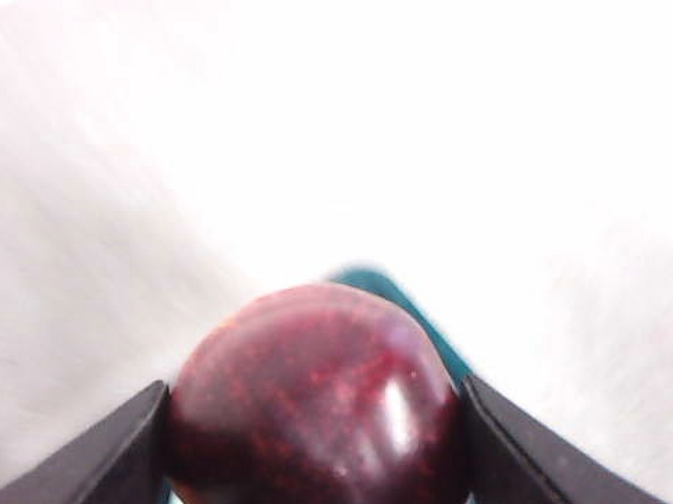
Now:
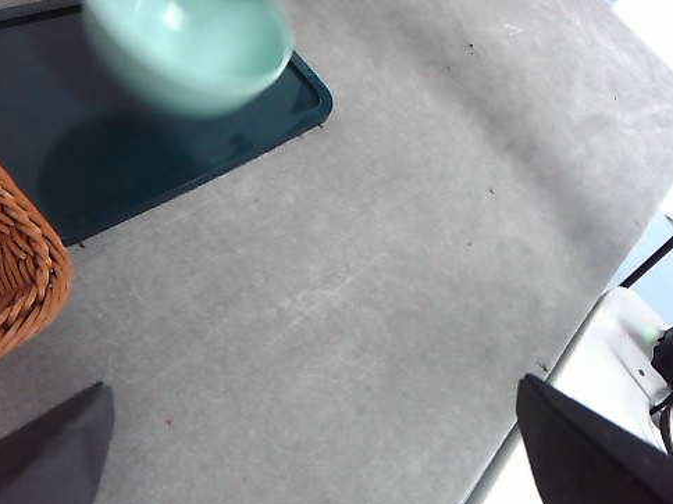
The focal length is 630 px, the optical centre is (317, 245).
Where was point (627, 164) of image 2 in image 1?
out of view
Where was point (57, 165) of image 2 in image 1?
out of view
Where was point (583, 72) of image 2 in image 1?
out of view
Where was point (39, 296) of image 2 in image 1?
out of view
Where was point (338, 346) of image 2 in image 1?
out of view
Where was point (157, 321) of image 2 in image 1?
out of view
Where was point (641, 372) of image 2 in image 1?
out of view
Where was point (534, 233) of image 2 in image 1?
out of view
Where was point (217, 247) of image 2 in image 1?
out of view
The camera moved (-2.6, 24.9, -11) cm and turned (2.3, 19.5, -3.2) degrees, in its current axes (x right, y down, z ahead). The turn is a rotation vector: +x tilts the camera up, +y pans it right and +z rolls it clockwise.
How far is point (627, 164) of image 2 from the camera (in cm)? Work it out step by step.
In image 1: out of view, so can't triangulate
Estimated depth ≈ 68.5 cm
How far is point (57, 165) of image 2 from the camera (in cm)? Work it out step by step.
In image 1: out of view, so can't triangulate
Estimated depth ≈ 36.9 cm
